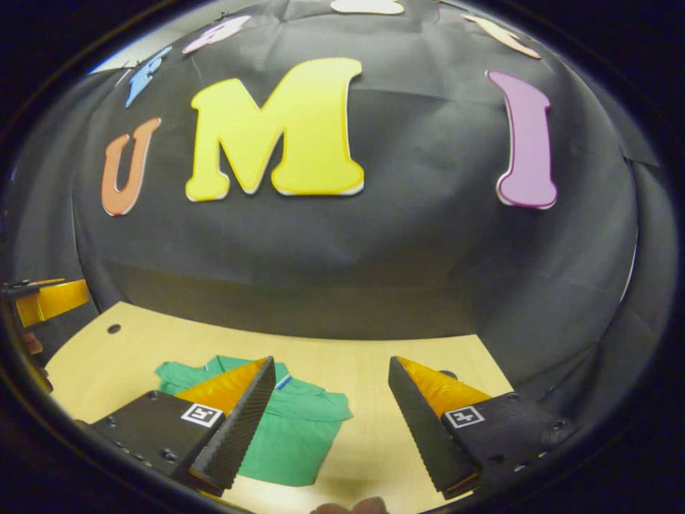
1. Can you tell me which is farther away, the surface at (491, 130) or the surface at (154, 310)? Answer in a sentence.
Of the surface at (491, 130) and the surface at (154, 310), the one sitting further away is the surface at (154, 310).
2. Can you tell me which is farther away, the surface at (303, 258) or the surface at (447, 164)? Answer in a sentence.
Of the surface at (303, 258) and the surface at (447, 164), the one sitting further away is the surface at (303, 258).
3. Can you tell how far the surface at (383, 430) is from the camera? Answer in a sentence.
Relative to the camera, the surface at (383, 430) sits at a depth of 24.7 centimeters.
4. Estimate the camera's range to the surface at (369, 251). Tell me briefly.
The surface at (369, 251) sits 36.4 centimeters from the camera.
